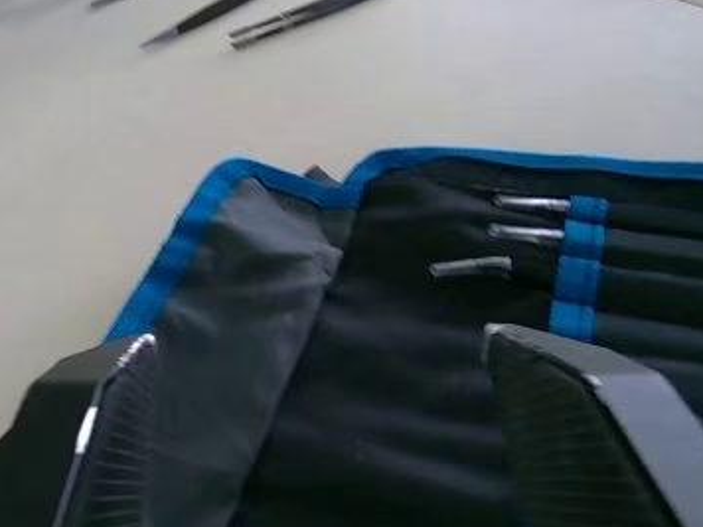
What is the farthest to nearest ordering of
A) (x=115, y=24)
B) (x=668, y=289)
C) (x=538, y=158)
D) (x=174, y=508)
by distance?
(x=115, y=24), (x=538, y=158), (x=668, y=289), (x=174, y=508)

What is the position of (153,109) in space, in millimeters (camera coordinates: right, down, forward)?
(-102, -79, 393)

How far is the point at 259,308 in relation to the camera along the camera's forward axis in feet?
0.859

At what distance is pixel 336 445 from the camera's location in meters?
0.222

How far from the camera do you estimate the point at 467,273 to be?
26.6 cm

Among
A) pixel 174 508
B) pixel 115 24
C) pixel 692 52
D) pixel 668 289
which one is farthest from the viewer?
pixel 115 24

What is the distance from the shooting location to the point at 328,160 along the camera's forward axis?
1.110 ft

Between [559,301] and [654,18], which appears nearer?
[559,301]

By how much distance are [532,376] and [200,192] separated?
22.7 cm

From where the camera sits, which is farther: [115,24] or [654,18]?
[115,24]

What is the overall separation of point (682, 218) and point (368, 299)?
0.351 feet

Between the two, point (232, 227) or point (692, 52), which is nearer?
point (232, 227)

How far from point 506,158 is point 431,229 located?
0.046 metres

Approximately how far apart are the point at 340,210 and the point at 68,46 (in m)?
0.261

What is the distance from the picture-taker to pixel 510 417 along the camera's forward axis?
0.102 meters

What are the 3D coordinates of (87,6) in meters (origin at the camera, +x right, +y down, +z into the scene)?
(-0.174, -0.170, 0.504)

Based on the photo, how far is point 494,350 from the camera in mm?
110

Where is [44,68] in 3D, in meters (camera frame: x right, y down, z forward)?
(-0.181, -0.115, 0.444)

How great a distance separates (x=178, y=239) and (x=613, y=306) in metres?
0.148

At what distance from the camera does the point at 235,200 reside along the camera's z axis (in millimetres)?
299

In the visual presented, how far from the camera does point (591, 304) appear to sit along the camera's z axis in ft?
0.819

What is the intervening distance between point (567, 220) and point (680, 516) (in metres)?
0.222

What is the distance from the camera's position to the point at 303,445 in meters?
0.223
